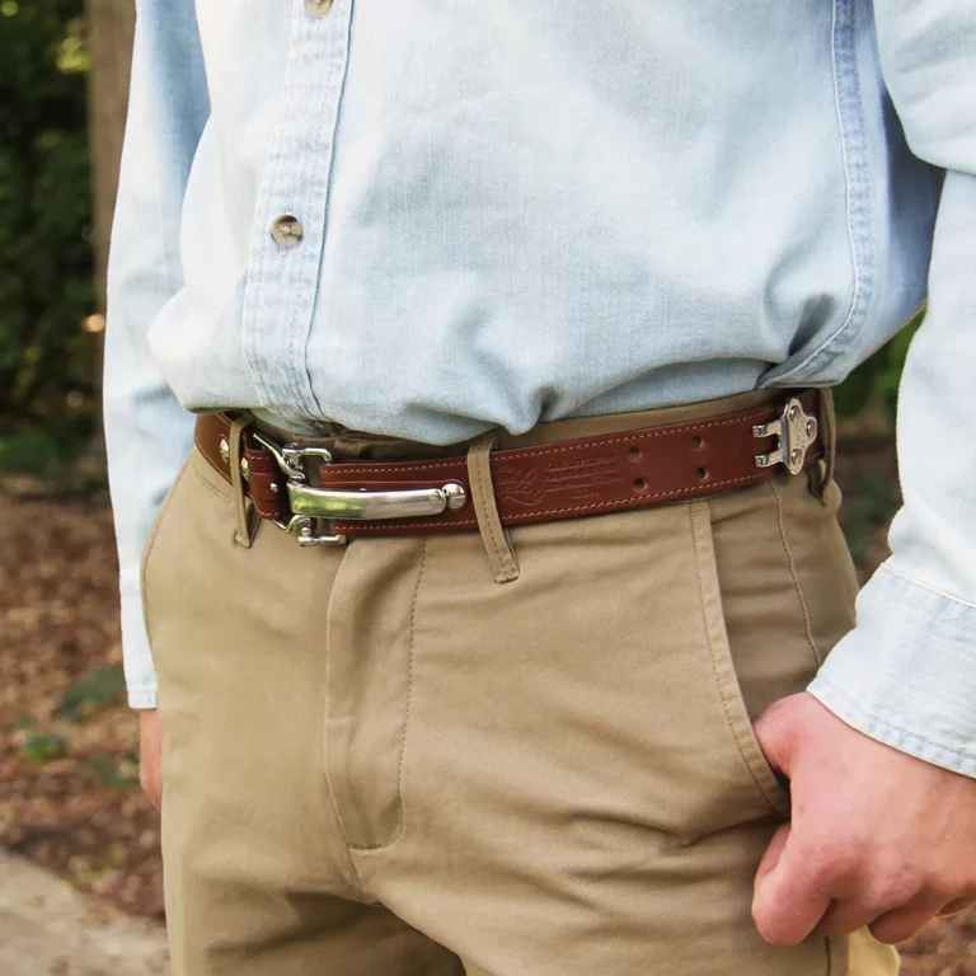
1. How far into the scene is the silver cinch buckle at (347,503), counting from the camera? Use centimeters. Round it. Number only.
89
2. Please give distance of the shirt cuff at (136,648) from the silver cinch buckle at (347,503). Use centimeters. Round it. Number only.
28
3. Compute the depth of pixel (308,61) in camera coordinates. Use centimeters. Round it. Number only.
88
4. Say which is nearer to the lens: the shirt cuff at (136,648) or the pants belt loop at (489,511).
pants belt loop
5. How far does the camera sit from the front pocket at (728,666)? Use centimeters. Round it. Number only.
85
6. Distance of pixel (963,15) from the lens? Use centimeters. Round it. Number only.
78
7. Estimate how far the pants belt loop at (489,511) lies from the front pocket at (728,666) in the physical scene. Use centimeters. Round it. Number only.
12
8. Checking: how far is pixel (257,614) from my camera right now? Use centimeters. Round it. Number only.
95
